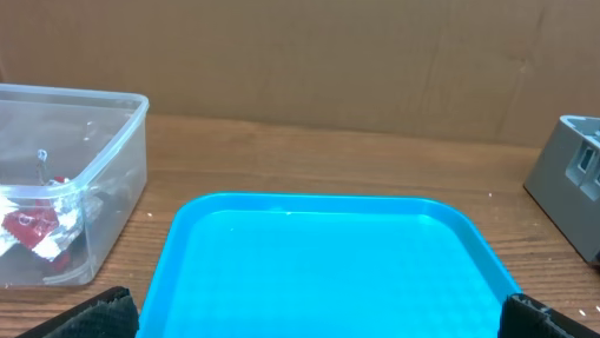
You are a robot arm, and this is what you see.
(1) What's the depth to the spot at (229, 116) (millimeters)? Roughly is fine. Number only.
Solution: 623
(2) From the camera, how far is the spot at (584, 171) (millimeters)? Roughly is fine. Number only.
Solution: 405
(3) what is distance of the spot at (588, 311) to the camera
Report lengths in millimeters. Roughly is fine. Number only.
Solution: 322
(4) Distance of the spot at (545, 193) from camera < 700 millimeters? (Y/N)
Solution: Y.
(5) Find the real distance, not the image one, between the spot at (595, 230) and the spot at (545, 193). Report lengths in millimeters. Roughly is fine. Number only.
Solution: 89
